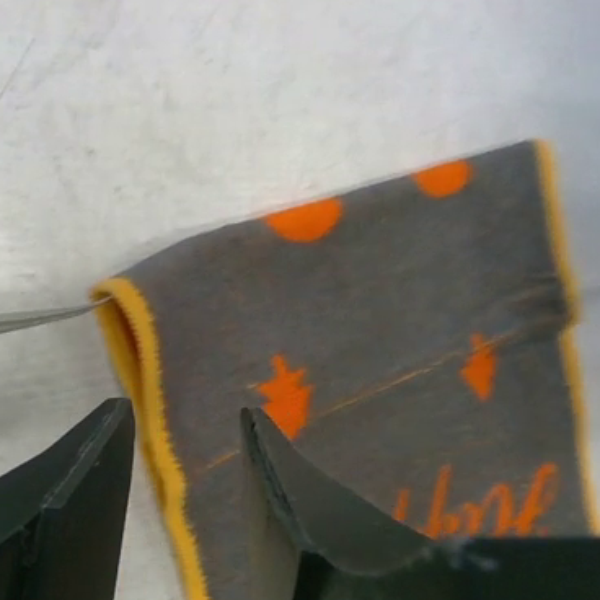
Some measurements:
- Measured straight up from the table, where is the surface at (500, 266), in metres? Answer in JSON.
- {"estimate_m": 0.000}
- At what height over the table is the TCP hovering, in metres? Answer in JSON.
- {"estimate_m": 0.102}
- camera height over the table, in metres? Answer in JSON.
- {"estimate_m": 0.238}
